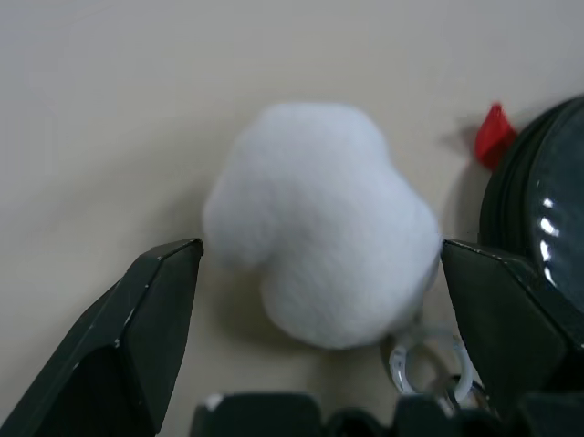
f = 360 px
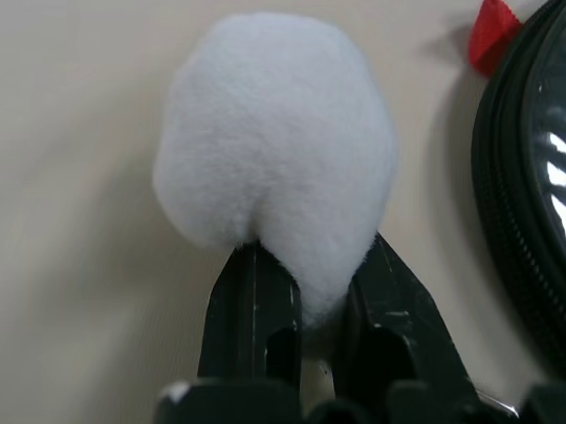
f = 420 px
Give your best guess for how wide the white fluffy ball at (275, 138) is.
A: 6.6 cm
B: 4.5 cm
B
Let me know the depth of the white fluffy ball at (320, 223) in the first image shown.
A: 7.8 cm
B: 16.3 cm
A
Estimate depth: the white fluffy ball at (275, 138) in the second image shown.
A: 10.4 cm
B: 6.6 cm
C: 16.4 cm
B
